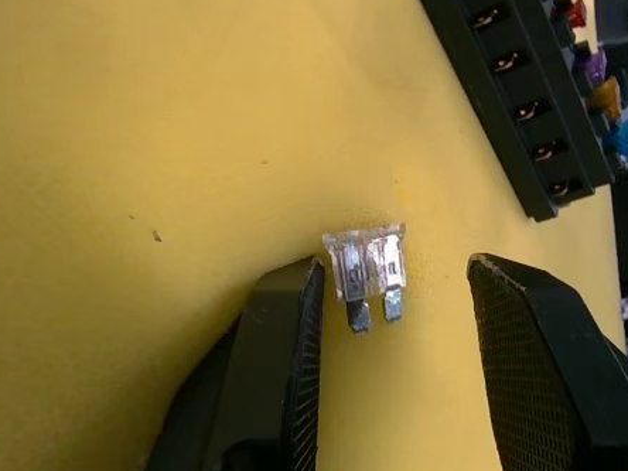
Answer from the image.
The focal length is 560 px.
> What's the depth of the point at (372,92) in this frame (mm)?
approx. 127 millimetres
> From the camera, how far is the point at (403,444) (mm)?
approx. 103 millimetres
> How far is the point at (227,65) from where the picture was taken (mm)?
approx. 92 millimetres
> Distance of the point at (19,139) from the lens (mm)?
approx. 65 millimetres
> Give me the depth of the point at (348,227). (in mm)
approx. 107 millimetres
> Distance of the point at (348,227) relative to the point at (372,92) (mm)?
approx. 37 millimetres
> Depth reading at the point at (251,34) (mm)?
approx. 99 millimetres
